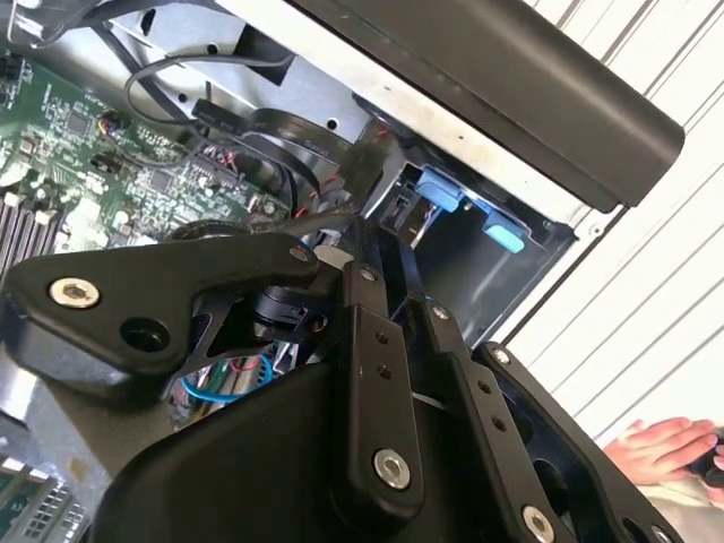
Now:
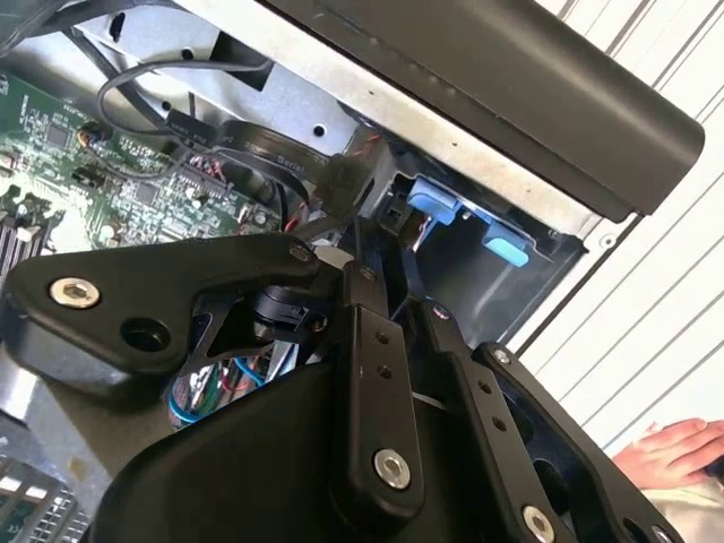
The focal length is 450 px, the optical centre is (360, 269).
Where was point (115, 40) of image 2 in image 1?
[145, 33]
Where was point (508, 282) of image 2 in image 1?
[505, 269]
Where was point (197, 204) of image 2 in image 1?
[209, 192]
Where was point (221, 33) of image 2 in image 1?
[245, 29]
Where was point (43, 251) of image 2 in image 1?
[58, 235]
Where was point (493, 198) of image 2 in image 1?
[493, 188]
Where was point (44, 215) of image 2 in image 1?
[61, 200]
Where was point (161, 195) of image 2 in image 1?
[174, 183]
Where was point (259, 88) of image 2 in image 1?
[278, 83]
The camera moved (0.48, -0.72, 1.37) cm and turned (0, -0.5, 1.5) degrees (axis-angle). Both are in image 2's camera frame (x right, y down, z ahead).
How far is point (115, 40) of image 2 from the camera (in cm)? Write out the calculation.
In image 1: (145, 33)
Lens distortion: small
Without the rotation = (145, 33) rotated by (0, 0.5, -1.5) degrees = (144, 40)
Shift in x = 144 - 115 = 29 px
Pixels from centre = 144 - 360 = -216 px
Depth = (focal length * move right - pixels from centre * move ahead) / shift = (450 * 0.48 - (-216) * 1.37) / 29 = (216 - (-295.92)) / 29 = 511.92 / 29 = 17.7 cm
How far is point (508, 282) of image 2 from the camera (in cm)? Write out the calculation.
In image 1: (505, 269)
Lens distortion: small
Without the rotation = (505, 269) rotated by (0, 0.5, -1.5) degrees = (509, 265)
Shift in y = 265 - 282 = -17 px
Pixels from centre = 265 - 269 = -4 px
Depth = (focal length * move down - pixels from centre * move ahead) / shift = (450 * (-0.72) - (-4) * 1.37) / (-17) = (-324 - (-5.48)) / (-17) = -318.52 / (-17) = 18.7 cm
